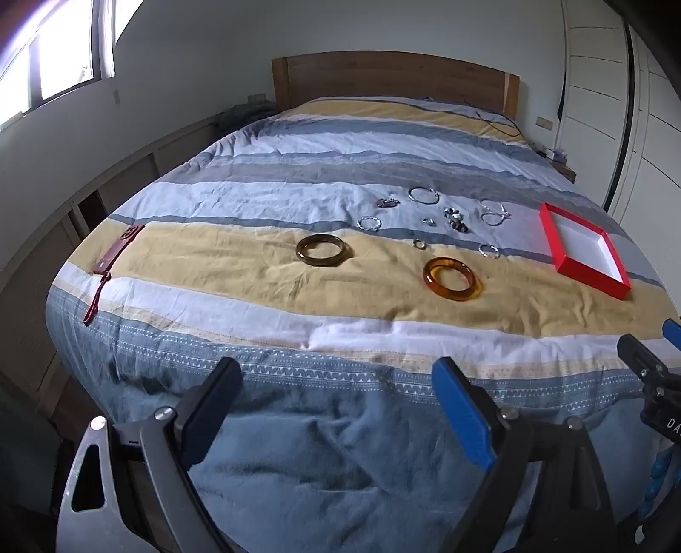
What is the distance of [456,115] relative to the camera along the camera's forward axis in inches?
48.19

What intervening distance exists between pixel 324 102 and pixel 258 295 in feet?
5.046

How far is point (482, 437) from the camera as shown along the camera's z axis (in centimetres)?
6.1

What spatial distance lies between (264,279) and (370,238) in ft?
0.567

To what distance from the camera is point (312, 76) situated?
4.823 ft

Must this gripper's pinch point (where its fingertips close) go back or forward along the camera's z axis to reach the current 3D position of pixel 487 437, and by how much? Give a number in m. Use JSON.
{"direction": "back", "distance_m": 0.072}

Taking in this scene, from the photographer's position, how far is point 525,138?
4.771 feet

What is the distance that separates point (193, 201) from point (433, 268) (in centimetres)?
54.4

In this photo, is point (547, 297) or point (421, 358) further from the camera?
point (547, 297)

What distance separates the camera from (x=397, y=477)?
16.6 cm

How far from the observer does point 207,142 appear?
1.581 metres

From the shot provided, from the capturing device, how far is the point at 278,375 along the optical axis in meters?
0.228

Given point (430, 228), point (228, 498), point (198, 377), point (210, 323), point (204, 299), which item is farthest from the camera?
point (430, 228)

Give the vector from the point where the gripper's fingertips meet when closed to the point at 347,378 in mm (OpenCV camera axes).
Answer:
(10, 46, 90)

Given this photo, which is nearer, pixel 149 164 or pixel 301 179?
pixel 301 179

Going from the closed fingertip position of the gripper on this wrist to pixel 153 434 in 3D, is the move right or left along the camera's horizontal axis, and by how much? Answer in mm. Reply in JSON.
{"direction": "left", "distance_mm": 52}

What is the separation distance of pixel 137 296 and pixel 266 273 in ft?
0.707

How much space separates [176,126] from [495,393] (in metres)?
1.987

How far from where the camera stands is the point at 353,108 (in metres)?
1.288

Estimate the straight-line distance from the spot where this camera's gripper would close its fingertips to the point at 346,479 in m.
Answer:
0.128

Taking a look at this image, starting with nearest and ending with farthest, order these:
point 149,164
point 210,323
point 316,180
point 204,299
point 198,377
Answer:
point 198,377
point 210,323
point 204,299
point 316,180
point 149,164

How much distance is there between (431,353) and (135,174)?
5.428 ft

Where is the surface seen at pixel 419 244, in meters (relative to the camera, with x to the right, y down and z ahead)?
(0.132, -0.066, 0.395)

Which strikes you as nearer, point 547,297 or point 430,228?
point 547,297

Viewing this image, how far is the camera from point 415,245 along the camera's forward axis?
0.393m

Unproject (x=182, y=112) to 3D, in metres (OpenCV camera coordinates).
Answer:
(-1.045, -1.180, 1.247)

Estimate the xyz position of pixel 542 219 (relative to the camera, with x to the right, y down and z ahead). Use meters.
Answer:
(0.464, -0.152, 0.441)
